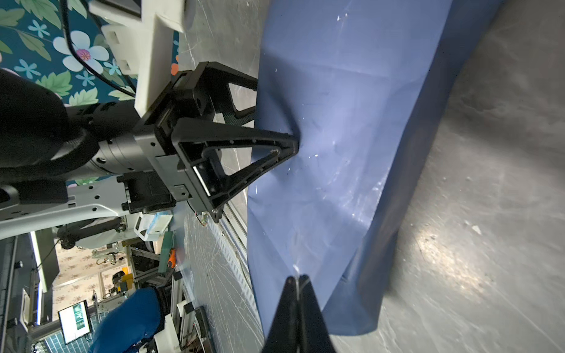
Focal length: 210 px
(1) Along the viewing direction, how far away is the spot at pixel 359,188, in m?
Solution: roughly 0.116 m
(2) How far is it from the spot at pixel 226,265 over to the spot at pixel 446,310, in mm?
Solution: roughly 421 mm
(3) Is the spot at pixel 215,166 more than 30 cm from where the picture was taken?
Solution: no
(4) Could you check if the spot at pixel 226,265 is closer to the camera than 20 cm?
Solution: no
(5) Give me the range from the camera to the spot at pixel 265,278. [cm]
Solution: roughly 19.7 cm
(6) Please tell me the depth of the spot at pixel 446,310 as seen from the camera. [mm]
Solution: roughly 162 mm
